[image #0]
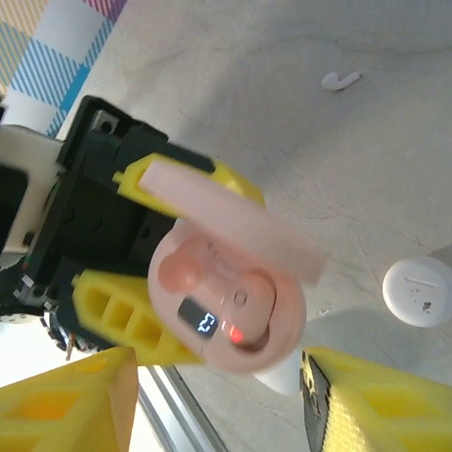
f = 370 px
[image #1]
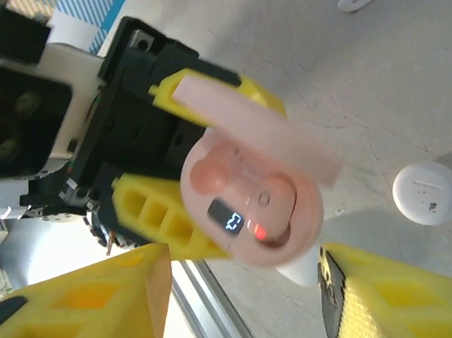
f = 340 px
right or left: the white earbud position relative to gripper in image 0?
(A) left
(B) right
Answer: (B)
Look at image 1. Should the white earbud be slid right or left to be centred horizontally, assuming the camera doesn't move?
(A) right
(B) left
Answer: (B)
